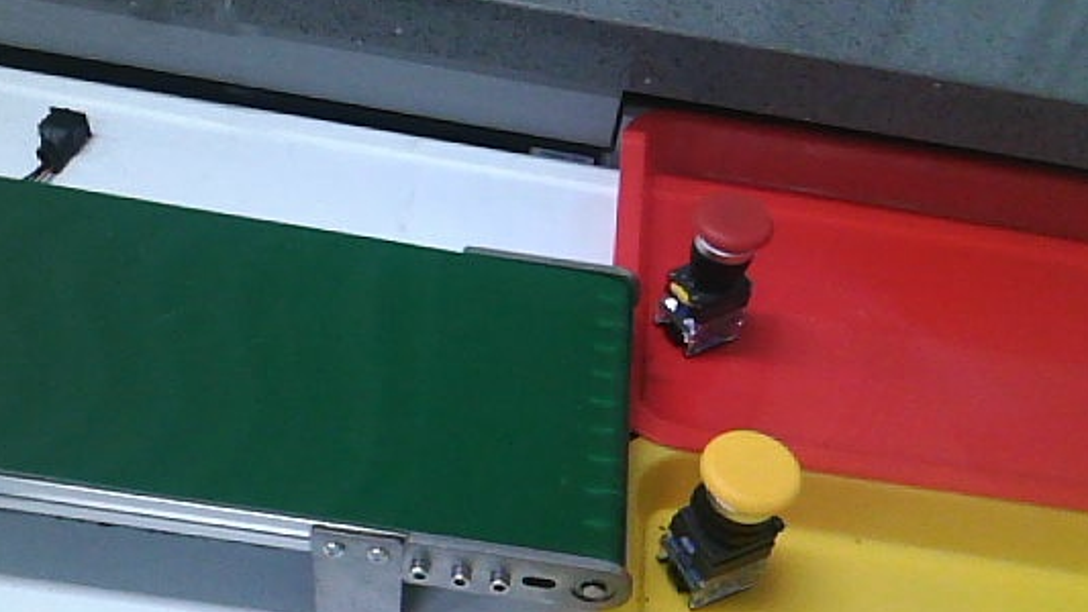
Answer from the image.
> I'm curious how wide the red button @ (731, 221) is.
Roughly 1.4 inches
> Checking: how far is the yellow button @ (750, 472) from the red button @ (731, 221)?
Roughly 5.7 inches
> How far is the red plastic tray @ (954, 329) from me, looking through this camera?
Roughly 21.5 inches
